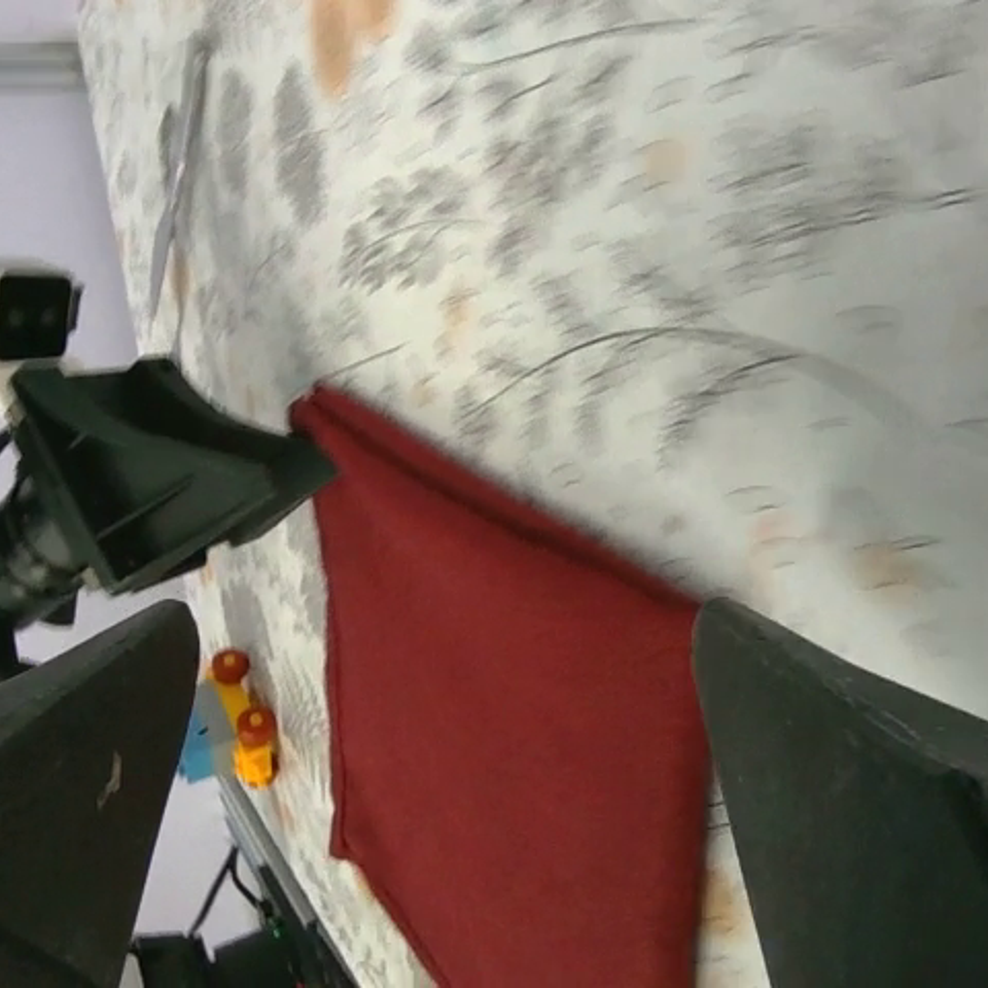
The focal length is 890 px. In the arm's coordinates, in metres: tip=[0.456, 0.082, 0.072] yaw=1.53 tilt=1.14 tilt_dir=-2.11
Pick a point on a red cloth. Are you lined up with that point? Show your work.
Red cloth: pixel (509, 684)
Where the gripper would land if it went straight down: (750, 528)
Offset right in the picture: about -0.078 m
Offset up in the picture: about -0.084 m
Picture right, in the arm's axes = (cos(yaw), sin(yaw)) = (cos(1.53), sin(1.53)) = (0.041, 0.999)
Picture up, in the arm's axes = (-sin(yaw), cos(yaw)) = (-0.999, 0.041)
Move = offset right * picture right + offset up * picture up = -0.078 * (0.041, 0.999) + (-0.084) * (-0.999, 0.041) = (0.081, -0.081) m
Goal = tip + move = (0.456, 0.082) + (0.081, -0.081) = (0.537, 0.001) m
Length of the move = sqrt(0.081^2 + (-0.081)^2) = 0.115 m
Lined up (within 0.02 m)? 0.115 >= 0.02, so no
